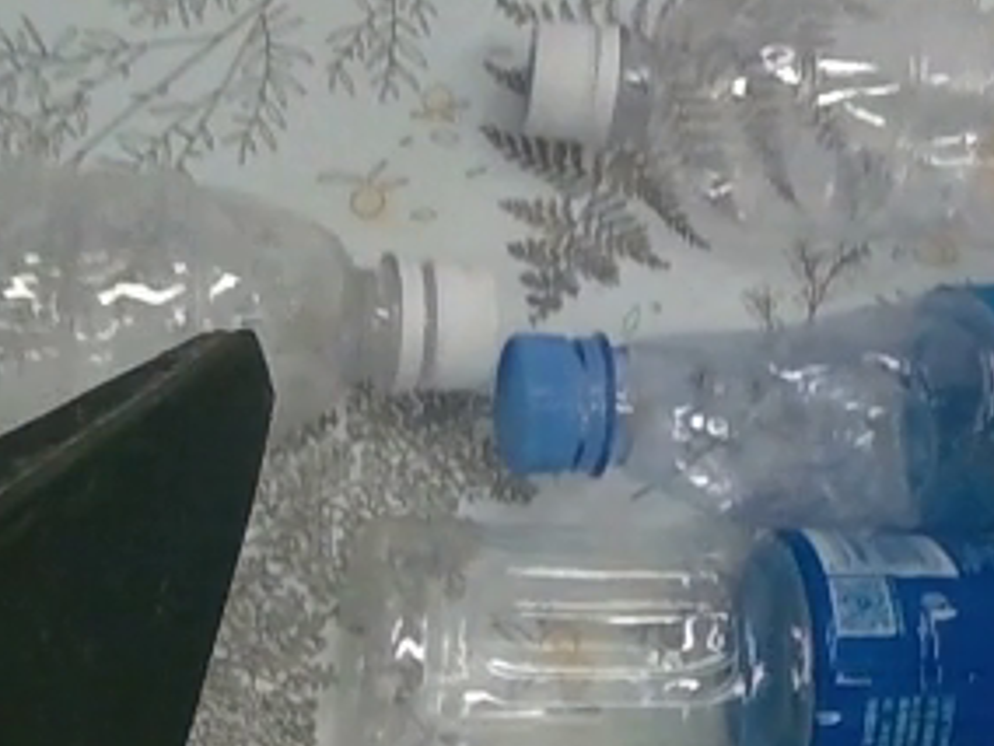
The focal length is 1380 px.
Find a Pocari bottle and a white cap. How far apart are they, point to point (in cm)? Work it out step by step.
Pocari bottle: pixel (537, 674), depth ≈ 33.2 cm
White cap: pixel (575, 54), depth ≈ 33.9 cm
Offset in the image plane ≈ 15.1 cm
Depth offset = 33.9 − 33.2 = 0.7 cm
Distance = √(offset in the image plane² + depth offset²) = √(15.1² + 0.7²) = 15.1 cm
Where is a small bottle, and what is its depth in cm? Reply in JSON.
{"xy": [792, 113], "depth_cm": 38.9}
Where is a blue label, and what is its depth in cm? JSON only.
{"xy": [957, 674], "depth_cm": 29.7}
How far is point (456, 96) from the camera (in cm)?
36.5
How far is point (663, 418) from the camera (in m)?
0.34
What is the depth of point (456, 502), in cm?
33.8
